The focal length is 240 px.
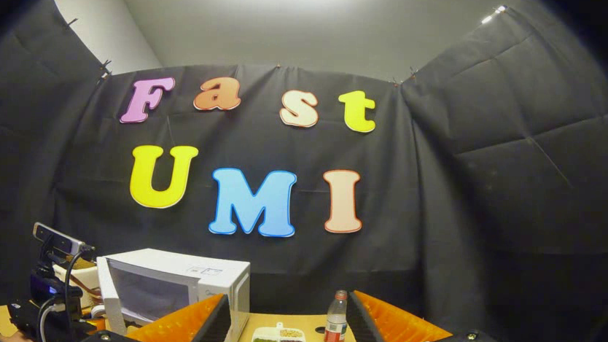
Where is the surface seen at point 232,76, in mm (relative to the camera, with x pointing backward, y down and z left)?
(-1158, -604, 379)

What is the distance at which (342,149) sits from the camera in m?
1.093

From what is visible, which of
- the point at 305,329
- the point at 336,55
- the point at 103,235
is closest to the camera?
the point at 305,329

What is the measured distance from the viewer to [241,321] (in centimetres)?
49.6

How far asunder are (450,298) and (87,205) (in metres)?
1.653

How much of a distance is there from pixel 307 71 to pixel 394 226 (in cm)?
104.4

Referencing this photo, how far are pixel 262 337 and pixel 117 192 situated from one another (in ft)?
3.051

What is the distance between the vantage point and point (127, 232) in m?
0.777

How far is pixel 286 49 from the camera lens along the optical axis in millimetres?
2465

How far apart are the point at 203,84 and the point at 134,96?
1.448ft

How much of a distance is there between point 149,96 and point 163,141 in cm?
39.2

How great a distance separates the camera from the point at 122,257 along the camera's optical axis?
47.5 centimetres

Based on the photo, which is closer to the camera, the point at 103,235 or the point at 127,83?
the point at 103,235

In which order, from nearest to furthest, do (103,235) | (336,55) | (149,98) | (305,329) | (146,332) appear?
(146,332) → (305,329) → (103,235) → (149,98) → (336,55)

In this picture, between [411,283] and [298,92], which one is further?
[298,92]

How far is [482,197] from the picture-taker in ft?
2.175

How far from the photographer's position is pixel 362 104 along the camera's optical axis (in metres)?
1.204

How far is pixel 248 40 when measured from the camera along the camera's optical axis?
7.569ft

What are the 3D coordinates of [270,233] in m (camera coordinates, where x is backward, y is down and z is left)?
(-0.901, 0.287, 0.137)

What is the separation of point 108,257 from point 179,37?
2.871 metres

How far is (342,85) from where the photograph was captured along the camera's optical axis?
124.8 cm

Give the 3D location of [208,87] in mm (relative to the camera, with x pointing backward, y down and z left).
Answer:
(-1104, -526, 498)

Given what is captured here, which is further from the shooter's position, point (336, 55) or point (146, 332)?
point (336, 55)
